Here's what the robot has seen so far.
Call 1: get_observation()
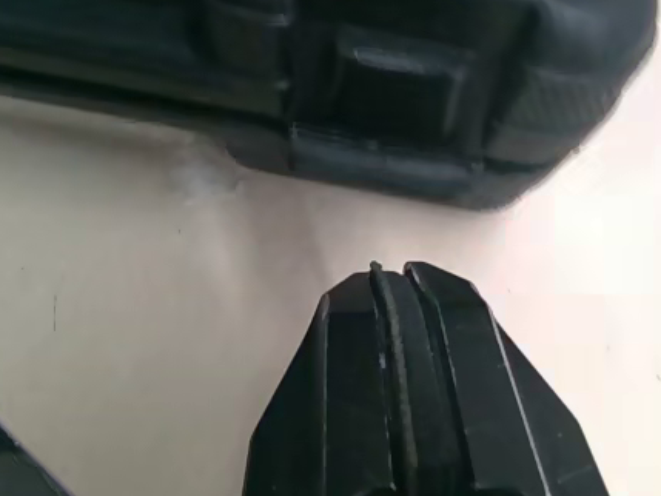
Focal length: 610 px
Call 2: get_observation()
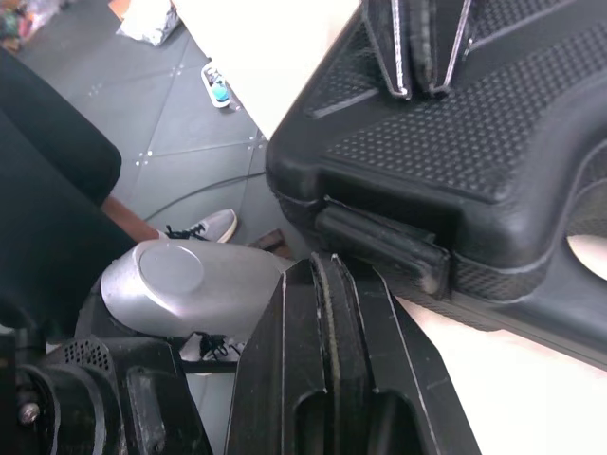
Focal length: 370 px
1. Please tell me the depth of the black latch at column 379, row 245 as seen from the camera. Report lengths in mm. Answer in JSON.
{"value_mm": 80}
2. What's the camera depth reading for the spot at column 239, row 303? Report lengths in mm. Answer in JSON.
{"value_mm": 363}
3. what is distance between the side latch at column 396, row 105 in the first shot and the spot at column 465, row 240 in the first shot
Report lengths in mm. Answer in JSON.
{"value_mm": 47}
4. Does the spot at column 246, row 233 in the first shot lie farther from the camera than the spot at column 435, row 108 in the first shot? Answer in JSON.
{"value": true}
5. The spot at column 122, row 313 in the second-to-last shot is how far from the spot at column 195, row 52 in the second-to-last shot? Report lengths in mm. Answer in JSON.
{"value_mm": 65}
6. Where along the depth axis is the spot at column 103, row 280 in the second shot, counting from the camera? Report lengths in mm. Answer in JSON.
{"value_mm": 340}
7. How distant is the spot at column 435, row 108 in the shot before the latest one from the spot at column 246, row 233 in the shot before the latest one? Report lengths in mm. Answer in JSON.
{"value_mm": 58}
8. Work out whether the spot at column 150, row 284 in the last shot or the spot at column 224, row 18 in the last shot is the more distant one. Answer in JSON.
{"value": "spot at column 150, row 284 in the last shot"}
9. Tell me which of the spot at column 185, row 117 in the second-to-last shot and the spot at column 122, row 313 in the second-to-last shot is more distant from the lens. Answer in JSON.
{"value": "spot at column 122, row 313 in the second-to-last shot"}
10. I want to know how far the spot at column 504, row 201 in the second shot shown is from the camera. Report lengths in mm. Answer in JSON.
{"value_mm": 65}
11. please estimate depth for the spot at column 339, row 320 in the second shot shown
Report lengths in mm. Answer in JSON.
{"value_mm": 65}
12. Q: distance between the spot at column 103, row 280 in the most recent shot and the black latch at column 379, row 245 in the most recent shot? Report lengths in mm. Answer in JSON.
{"value_mm": 332}
